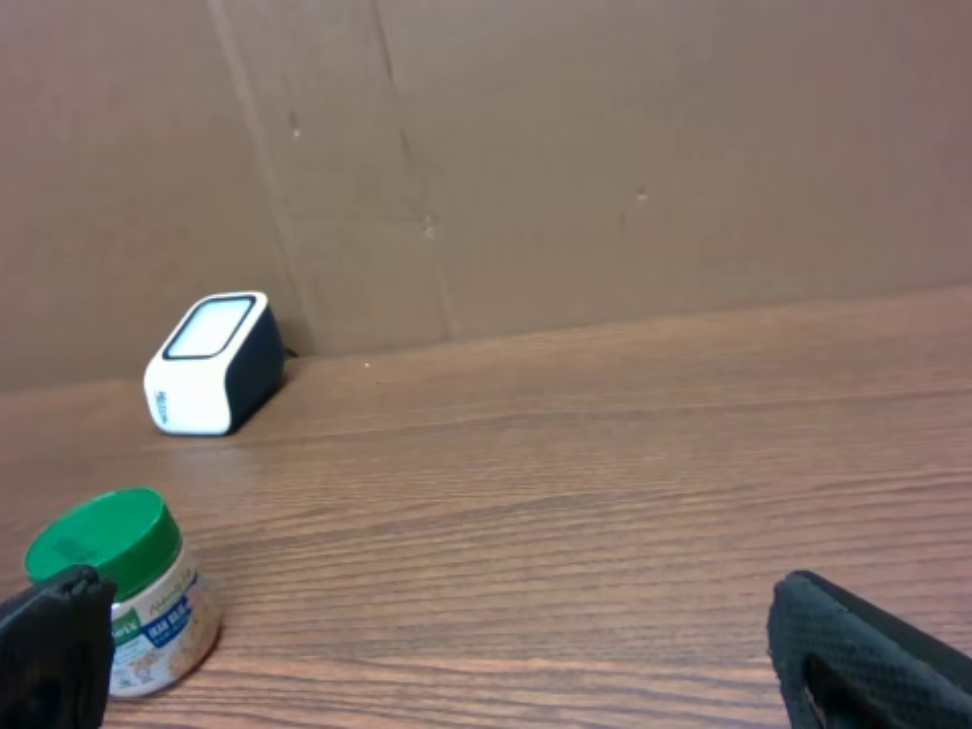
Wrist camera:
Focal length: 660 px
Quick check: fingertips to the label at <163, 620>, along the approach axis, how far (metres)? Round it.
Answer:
0.16
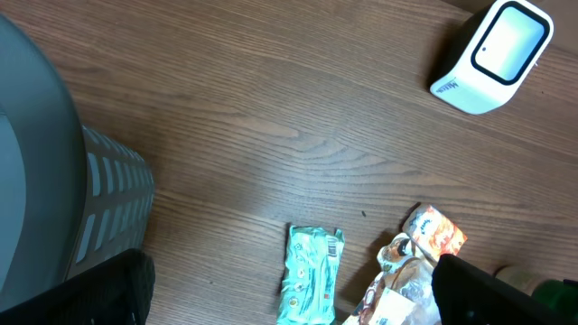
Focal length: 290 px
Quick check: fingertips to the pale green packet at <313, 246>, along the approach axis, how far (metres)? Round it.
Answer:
0.21
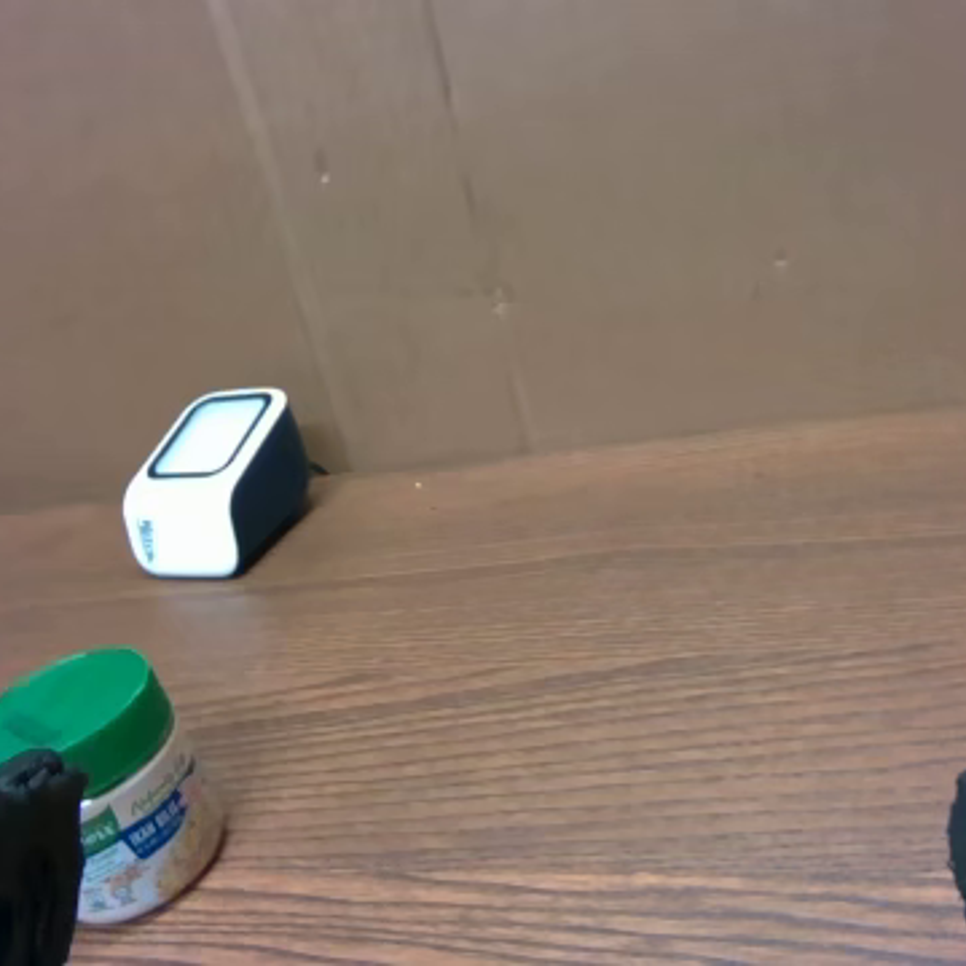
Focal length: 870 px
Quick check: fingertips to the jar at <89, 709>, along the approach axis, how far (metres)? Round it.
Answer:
0.18
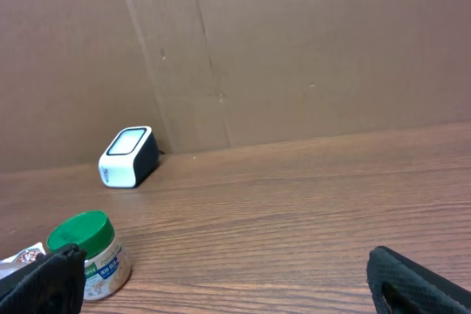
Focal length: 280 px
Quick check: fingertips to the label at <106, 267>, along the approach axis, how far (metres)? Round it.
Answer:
0.16
